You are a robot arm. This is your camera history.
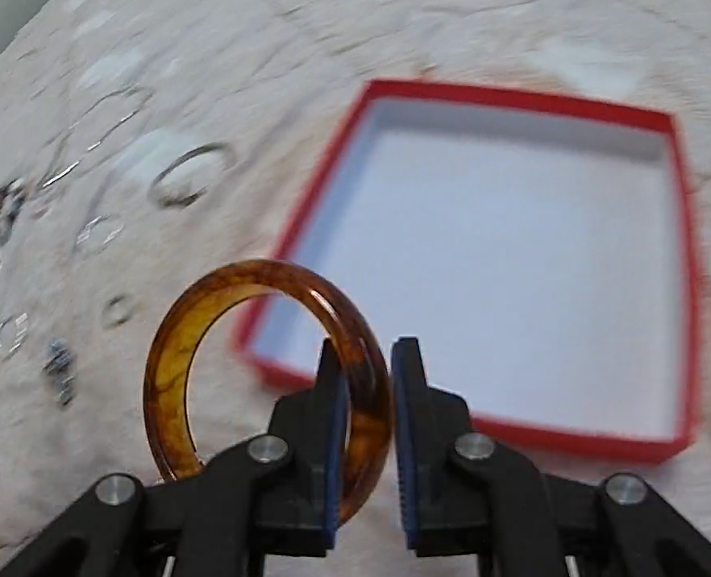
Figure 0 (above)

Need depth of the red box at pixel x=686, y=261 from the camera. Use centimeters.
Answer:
Its depth is about 20.6cm.
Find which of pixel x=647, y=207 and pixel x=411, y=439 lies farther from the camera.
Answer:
My answer is pixel x=647, y=207.
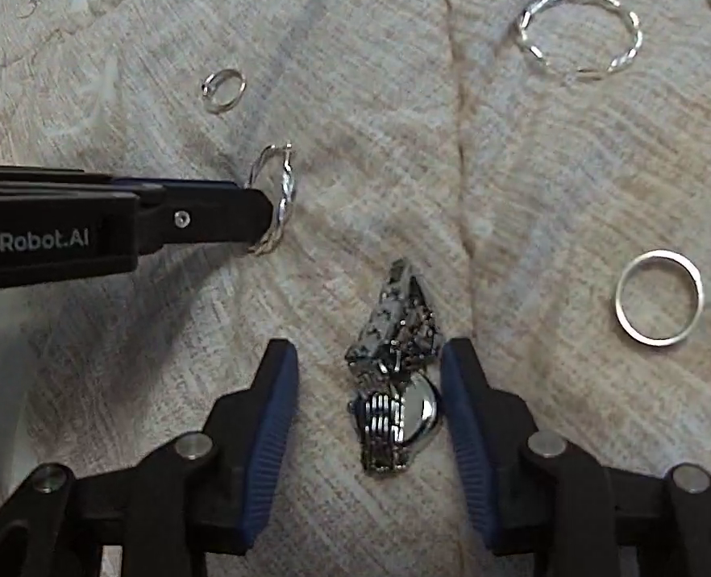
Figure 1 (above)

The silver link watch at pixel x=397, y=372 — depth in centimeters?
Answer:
I'd estimate 11.2cm.
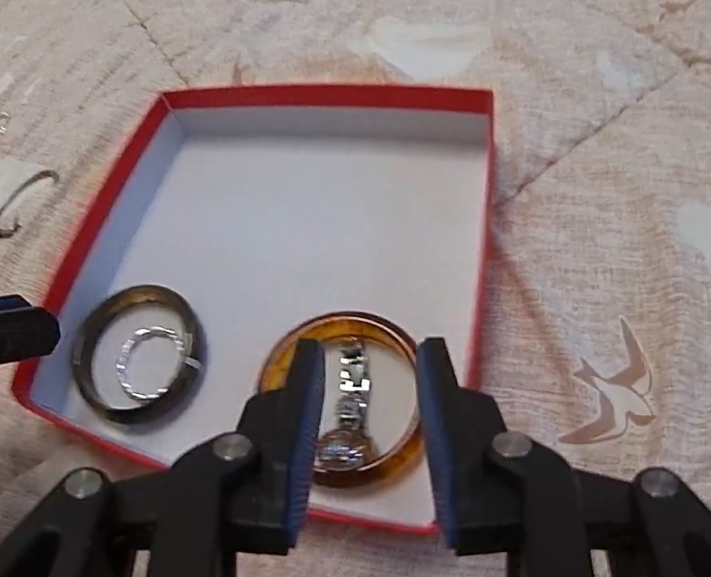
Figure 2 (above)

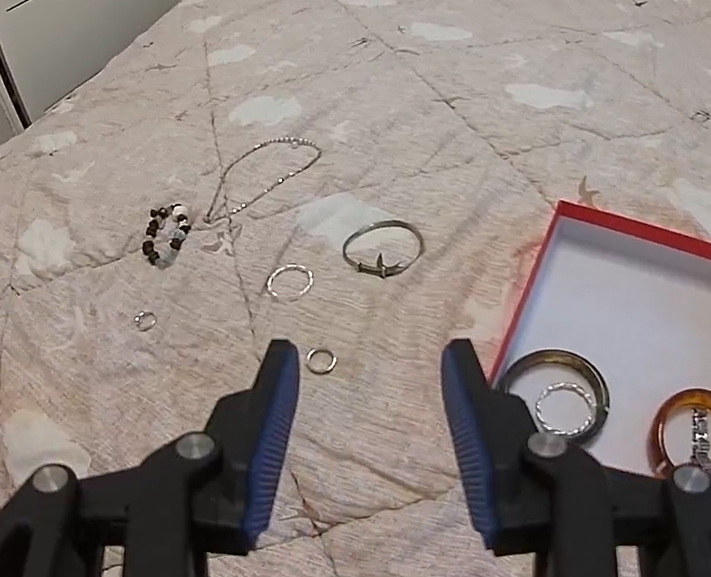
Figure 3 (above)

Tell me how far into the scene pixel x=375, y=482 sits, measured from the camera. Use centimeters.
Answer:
29.2cm, roughly.
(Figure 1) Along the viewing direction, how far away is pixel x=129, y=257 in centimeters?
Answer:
The camera is 9.8cm from pixel x=129, y=257.
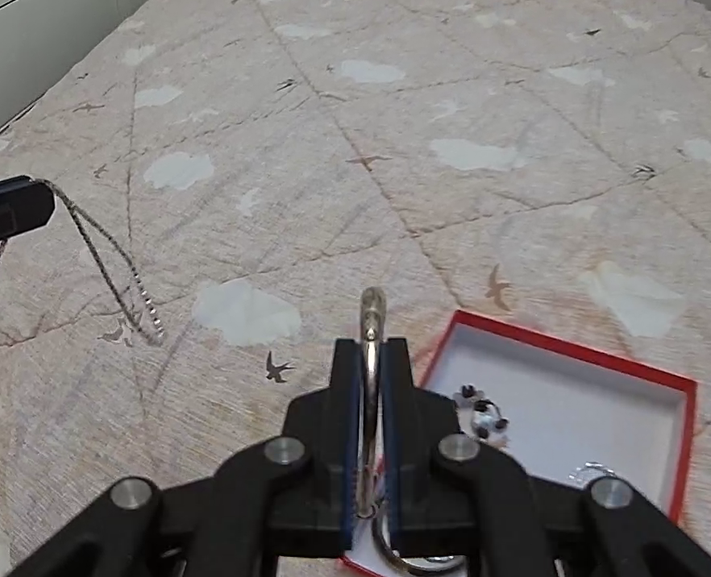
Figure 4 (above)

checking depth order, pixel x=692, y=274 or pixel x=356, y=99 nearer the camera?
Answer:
pixel x=692, y=274
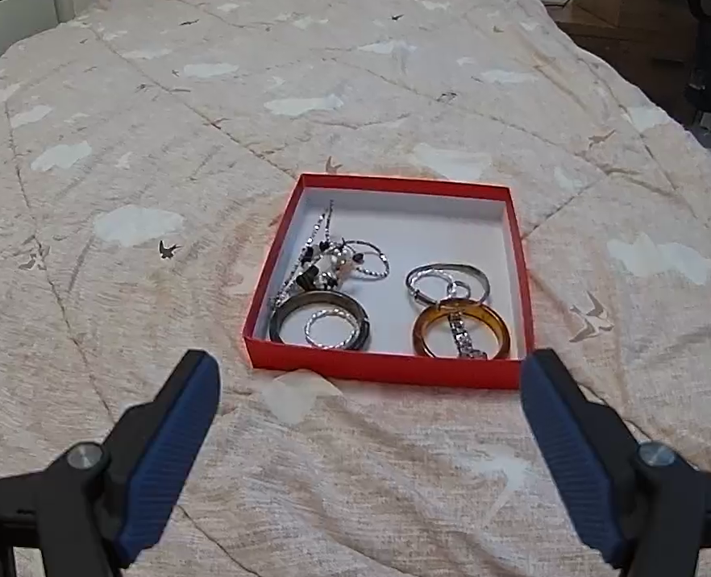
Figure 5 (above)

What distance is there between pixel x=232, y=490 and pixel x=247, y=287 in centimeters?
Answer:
Approximately 18.3cm.
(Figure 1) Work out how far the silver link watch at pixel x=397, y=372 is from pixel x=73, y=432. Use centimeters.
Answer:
Around 11.3cm, point to point.
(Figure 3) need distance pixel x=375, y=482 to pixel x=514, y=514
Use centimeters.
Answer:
It comes to 23.7cm.
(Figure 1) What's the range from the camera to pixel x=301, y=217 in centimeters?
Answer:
Looks like 14.0cm.
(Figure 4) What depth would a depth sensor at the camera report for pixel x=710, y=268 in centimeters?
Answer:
That's 41.5cm.
